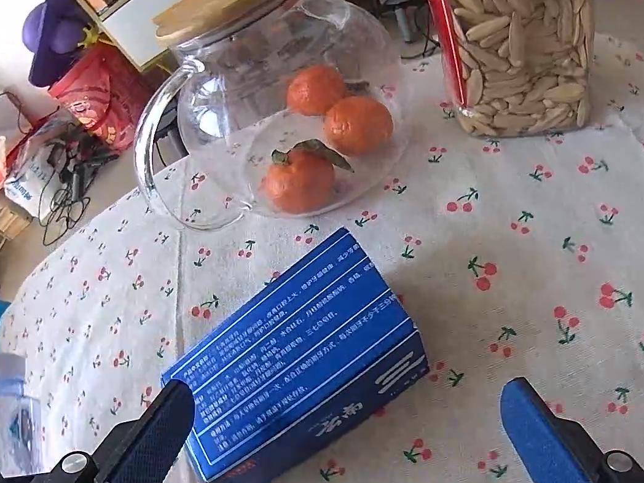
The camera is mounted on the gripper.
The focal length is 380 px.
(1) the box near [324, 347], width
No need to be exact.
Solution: ~7 centimeters
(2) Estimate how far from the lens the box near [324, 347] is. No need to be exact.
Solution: ~14 centimeters
